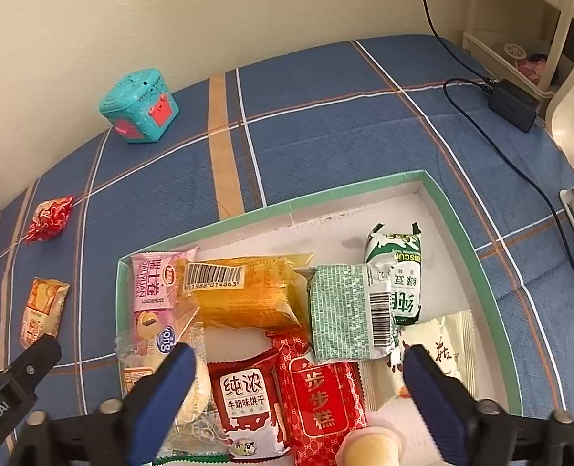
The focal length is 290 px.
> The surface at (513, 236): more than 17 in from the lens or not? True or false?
False
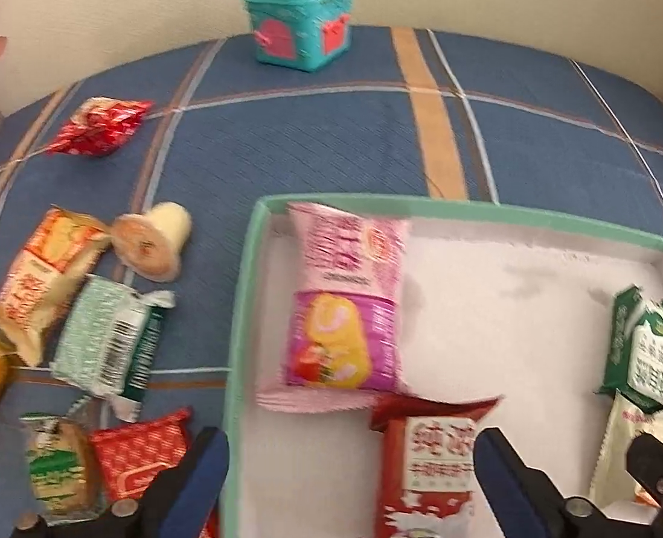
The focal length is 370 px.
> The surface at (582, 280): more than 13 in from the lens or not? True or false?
False
